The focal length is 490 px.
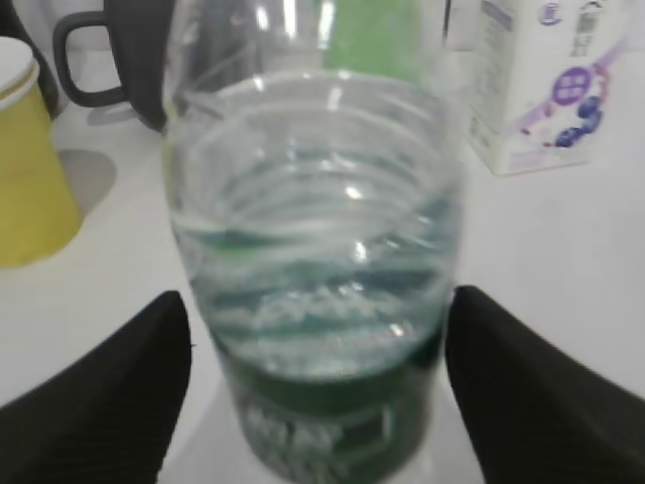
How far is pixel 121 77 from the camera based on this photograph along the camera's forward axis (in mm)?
295

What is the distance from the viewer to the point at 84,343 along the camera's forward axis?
19.7 cm

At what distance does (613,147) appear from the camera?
0.270m

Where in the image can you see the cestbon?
(375, 42)

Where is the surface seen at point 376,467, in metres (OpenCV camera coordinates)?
(0.012, 0.058, 0.119)

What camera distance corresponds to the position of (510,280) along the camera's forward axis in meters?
0.208

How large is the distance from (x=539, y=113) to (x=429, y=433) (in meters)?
0.157

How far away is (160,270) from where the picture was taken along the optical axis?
0.733 ft

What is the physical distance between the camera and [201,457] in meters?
0.161

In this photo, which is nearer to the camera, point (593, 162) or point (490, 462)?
point (490, 462)

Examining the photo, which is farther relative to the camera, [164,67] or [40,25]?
[40,25]

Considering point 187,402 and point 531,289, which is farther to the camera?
point 531,289

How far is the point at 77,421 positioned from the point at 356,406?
2.01 inches

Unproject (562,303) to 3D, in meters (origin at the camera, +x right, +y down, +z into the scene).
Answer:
(0.095, 0.032, 0.198)

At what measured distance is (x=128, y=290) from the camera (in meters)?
0.215

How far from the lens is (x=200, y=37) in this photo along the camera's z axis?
10.98 inches

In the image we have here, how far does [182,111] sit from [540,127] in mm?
193

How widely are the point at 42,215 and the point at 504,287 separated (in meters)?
0.204
